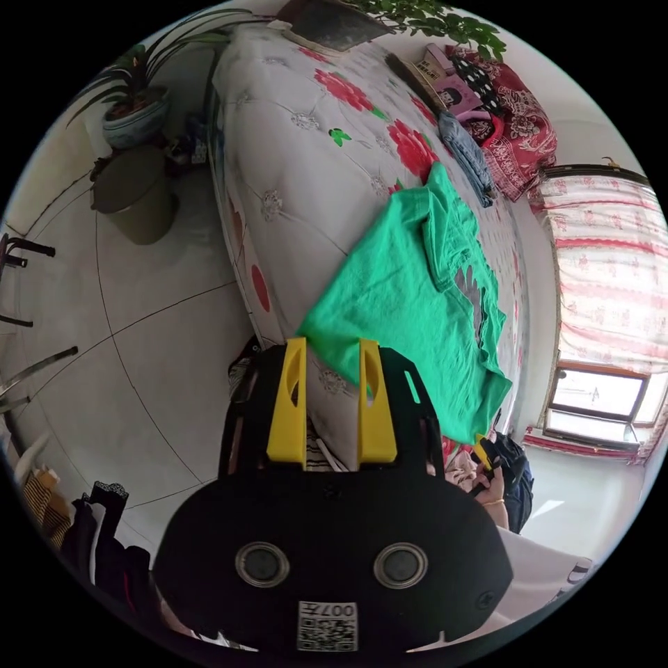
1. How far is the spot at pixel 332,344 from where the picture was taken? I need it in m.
0.186 meters
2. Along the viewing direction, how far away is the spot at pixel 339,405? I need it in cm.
23.8 centimeters
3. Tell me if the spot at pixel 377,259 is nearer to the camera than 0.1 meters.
no
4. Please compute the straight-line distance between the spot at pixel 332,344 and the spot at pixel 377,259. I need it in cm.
10.4 centimeters
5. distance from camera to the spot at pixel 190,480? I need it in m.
0.802 meters
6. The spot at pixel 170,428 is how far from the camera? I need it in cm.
75.8 centimeters
